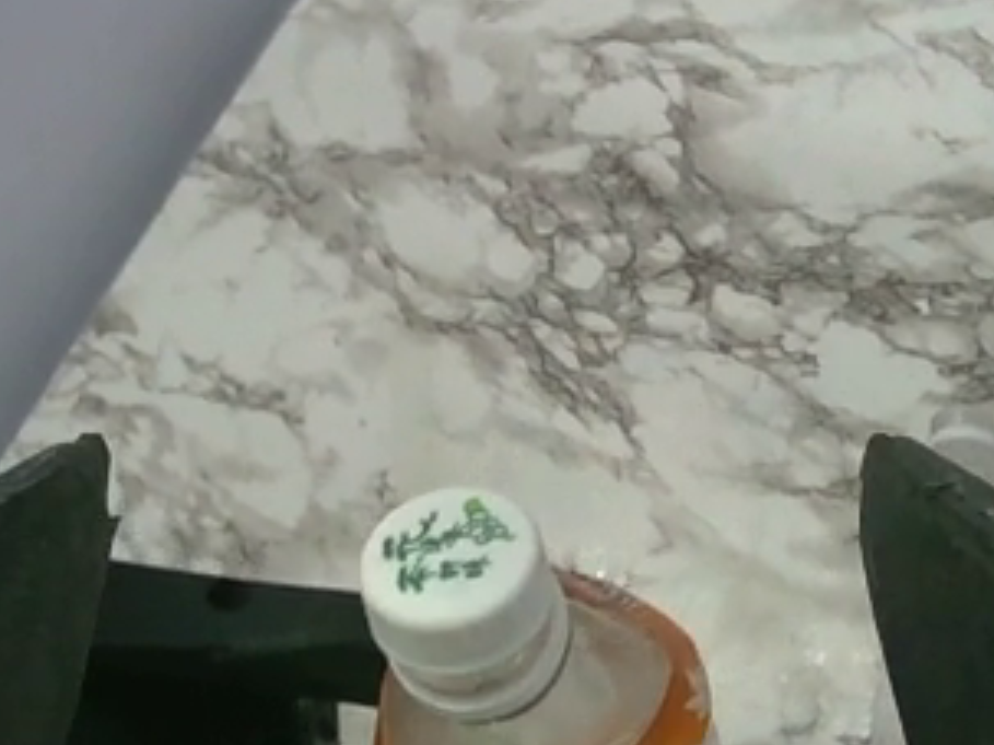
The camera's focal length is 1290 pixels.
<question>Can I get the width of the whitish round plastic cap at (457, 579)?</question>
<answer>0.028 m</answer>
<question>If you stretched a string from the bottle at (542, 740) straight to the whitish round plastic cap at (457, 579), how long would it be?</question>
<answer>0.042 m</answer>
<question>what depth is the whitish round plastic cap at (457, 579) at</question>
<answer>0.197 m</answer>
